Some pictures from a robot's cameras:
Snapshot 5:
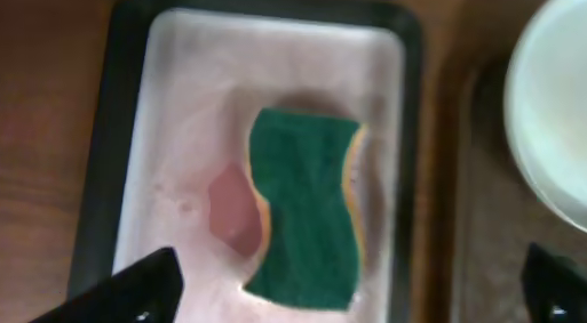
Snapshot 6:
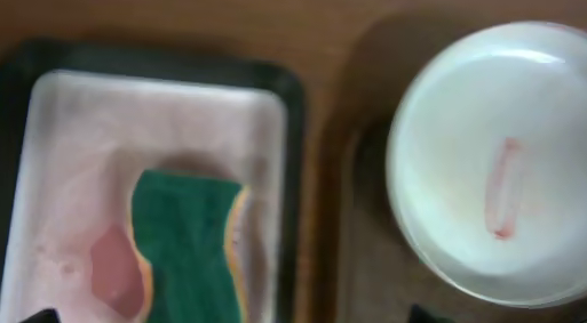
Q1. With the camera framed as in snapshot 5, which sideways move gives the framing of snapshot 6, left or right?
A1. right

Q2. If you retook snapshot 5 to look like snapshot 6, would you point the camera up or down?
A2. up

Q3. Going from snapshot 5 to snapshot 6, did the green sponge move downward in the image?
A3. yes

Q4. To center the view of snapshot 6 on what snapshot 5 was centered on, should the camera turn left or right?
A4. left

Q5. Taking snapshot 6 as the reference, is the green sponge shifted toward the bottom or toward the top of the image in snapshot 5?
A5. toward the top

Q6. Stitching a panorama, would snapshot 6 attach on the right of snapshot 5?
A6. yes

